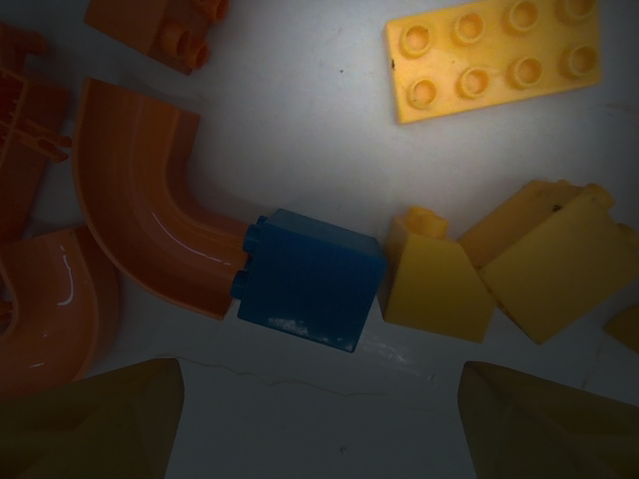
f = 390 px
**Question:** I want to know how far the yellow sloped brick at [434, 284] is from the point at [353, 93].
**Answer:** Just about 7 centimeters.

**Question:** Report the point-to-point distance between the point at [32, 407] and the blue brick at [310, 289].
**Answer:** It's about 7 centimeters.

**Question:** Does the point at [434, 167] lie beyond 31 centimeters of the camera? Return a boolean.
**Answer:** false

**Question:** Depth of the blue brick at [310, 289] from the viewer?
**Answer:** About 12 centimeters.

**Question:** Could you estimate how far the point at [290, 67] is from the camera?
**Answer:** Depth: 13 centimeters.

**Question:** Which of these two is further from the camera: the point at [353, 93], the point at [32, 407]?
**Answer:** The point at [353, 93] is further away.

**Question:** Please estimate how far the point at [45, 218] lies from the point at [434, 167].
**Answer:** I'd say 15 centimeters.

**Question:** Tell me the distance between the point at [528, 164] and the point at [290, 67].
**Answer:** About 9 centimeters.

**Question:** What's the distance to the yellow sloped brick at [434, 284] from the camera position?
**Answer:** 12 centimeters from the camera.

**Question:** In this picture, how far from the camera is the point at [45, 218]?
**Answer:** It's about 15 centimeters away.

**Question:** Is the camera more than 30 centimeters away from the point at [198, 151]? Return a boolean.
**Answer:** false

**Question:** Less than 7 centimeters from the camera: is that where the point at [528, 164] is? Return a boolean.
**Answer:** false

